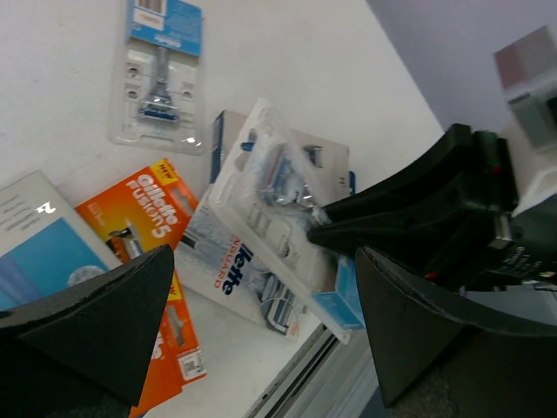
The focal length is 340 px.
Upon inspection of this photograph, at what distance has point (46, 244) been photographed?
10.32 inches

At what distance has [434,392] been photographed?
0.248ft

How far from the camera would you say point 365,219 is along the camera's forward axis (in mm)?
228

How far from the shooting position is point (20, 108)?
1.061 feet

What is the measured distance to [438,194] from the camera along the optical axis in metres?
0.189

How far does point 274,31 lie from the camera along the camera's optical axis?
1.655 ft

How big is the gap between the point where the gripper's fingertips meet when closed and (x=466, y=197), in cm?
10.4

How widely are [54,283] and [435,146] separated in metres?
0.289

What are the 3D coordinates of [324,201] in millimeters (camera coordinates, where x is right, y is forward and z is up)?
(40, 287, 9)

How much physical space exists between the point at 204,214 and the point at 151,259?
22.0cm

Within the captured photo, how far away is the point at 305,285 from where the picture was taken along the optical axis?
0.247 meters

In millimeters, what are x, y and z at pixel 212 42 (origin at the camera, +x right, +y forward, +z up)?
(-84, 446, 224)

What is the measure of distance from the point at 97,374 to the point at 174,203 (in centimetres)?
28.2

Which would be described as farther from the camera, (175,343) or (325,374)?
(325,374)

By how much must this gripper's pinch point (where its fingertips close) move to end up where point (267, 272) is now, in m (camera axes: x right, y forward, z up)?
(-0.005, 0.242, -0.050)

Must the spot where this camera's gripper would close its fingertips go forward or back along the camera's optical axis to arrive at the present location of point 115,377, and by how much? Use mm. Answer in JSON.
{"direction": "back", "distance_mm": 54}

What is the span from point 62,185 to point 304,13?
442 mm

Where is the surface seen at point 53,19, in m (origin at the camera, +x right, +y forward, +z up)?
(-0.233, 0.354, 0.202)

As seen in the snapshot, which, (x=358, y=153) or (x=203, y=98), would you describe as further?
(x=358, y=153)

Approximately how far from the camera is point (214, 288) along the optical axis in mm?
343

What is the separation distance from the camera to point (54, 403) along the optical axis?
0.072 meters

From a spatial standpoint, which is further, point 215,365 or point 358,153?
point 358,153

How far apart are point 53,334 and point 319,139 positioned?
423 mm

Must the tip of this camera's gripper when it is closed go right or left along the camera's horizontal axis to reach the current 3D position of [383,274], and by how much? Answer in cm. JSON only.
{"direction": "right", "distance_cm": 4.0}

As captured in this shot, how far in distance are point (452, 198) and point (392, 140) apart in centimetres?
44.3

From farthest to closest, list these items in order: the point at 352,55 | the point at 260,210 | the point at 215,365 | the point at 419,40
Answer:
the point at 419,40 → the point at 352,55 → the point at 215,365 → the point at 260,210

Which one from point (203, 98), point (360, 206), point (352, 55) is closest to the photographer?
point (360, 206)
